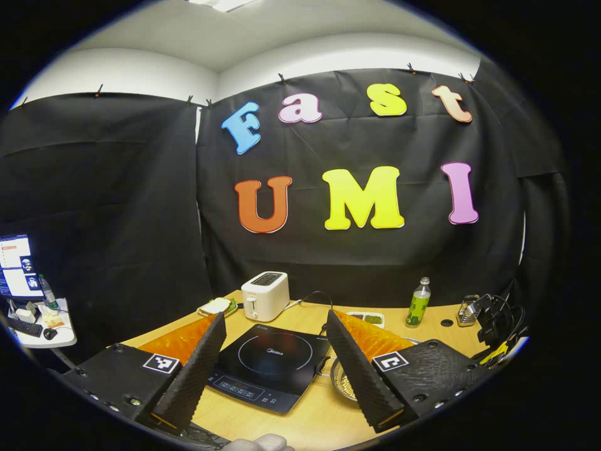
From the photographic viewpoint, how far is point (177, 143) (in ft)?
3.072

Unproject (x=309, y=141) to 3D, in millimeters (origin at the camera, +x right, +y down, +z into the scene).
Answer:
(50, -440, 858)

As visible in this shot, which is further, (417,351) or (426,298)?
(426,298)

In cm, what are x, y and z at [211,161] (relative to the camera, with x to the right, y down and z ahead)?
(-51.2, -43.2, 103.2)

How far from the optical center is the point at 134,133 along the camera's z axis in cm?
69.3

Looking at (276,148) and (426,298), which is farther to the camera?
(276,148)

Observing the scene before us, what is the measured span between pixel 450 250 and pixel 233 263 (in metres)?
1.078

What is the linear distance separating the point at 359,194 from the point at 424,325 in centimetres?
63.6

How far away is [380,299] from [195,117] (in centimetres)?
161.8

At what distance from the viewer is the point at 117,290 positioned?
0.612 meters

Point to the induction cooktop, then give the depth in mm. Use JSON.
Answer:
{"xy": [271, 367], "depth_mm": 359}

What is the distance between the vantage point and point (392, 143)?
0.750m

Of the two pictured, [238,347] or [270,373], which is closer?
[270,373]

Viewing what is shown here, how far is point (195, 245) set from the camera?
1.015 meters

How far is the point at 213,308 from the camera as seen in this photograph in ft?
2.178

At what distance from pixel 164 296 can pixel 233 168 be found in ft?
2.885

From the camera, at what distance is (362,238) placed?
815mm

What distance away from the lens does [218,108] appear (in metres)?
1.019
